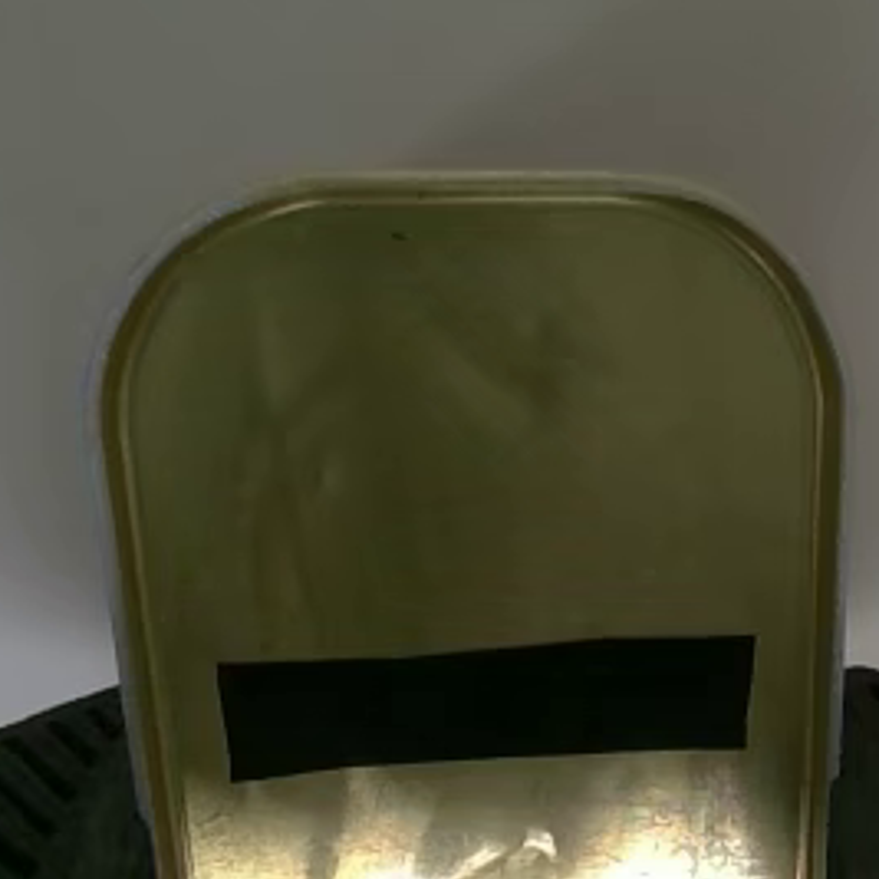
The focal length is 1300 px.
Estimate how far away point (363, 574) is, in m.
0.098
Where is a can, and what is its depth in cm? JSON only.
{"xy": [465, 449], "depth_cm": 9.7}
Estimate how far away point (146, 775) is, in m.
0.099
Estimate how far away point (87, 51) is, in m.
0.130
